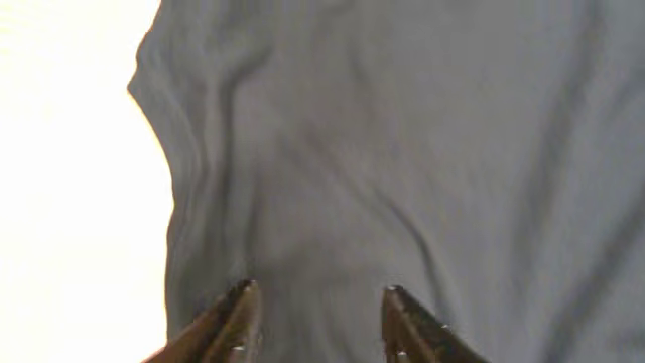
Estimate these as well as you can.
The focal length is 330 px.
What depth would a depth sensor at the camera report for the spot at (327, 18)? Round it. -> Its depth is about 9 in.
For this image, determine the depth of the shirt at (404, 151). Round it. -> Maybe 9 in.
Give me the range from the camera to the spot at (269, 82). Round it. -> It's about 9 in away.
What is the true 3D distance from the shirt at (404, 151) to the spot at (156, 274)? Round it. -> Close to 7 in.
What's the spatial distance between the spot at (234, 89) and the spot at (165, 199)? Round it. -> I'd say 3 in.
